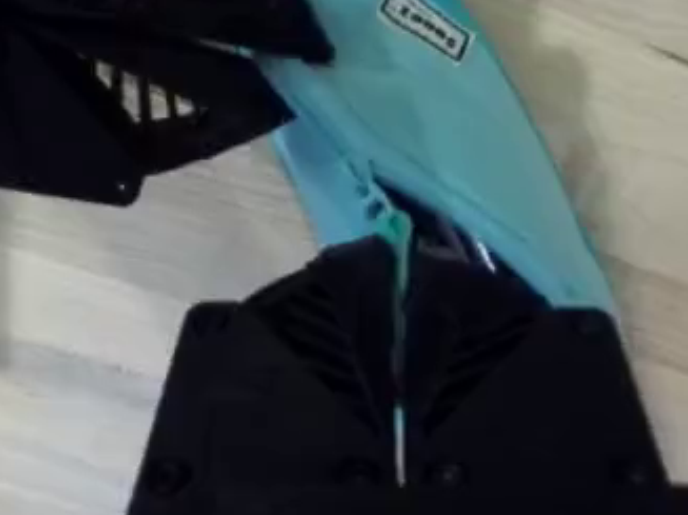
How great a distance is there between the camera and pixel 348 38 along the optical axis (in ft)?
0.76

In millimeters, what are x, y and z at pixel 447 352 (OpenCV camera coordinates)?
(22, 20, 165)

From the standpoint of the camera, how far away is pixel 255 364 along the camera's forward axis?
15.3cm

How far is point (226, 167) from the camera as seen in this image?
33.1 cm

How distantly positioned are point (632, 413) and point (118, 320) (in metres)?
0.28

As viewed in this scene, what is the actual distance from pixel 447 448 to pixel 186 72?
12.3 cm

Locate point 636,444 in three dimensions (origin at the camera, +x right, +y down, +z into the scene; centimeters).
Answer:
(5.1, 3.2, 13.3)

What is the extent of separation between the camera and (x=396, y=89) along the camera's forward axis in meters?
0.23

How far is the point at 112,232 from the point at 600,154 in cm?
21.6

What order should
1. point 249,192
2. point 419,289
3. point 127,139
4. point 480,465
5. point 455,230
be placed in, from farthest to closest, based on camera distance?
point 249,192, point 455,230, point 127,139, point 419,289, point 480,465

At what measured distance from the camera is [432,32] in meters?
0.25

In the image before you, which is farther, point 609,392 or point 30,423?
point 30,423

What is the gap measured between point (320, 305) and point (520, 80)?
17.7cm

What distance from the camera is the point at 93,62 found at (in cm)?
19.7

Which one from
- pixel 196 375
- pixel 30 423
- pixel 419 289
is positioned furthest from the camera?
pixel 30 423

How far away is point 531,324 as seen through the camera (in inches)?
6.43

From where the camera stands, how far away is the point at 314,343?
160mm

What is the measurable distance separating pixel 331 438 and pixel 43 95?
109 mm

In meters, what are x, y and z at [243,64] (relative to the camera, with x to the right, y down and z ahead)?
(-0.028, -0.055, 0.215)

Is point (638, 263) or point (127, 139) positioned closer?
point (127, 139)

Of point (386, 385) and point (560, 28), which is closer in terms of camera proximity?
point (386, 385)

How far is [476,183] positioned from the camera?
0.23 metres

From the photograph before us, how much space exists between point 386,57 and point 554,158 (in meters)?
0.12
